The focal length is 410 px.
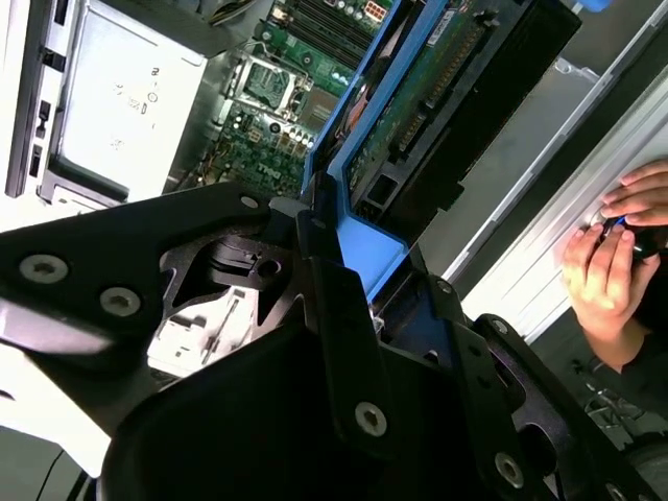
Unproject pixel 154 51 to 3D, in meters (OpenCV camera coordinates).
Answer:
(-0.115, -0.128, 0.266)

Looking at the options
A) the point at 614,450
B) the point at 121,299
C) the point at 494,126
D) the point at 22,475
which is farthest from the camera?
the point at 22,475

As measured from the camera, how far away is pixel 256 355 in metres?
0.07

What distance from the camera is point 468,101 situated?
116 mm

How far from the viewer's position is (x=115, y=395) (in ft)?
0.21

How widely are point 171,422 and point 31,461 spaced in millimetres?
1485

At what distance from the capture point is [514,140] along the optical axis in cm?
37.0

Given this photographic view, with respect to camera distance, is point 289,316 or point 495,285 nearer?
point 289,316

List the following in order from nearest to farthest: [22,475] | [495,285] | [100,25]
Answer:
[100,25] → [495,285] → [22,475]

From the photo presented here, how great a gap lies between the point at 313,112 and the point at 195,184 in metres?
0.15

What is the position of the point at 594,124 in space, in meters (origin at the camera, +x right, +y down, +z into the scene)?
(0.177, -0.084, 0.276)

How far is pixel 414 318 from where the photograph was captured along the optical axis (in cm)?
12.2

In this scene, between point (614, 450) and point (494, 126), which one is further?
point (494, 126)

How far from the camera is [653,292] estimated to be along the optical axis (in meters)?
0.64

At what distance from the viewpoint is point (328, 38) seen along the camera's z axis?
1.260ft

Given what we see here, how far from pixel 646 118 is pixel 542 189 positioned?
0.848ft

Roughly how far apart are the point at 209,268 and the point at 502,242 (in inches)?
10.70

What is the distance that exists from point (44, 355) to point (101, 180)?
0.29 meters

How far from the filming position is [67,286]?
65mm

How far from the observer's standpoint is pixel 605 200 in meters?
0.49

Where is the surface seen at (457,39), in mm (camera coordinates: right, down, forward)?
(36, -60, 118)

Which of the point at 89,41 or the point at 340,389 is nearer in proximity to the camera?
the point at 340,389
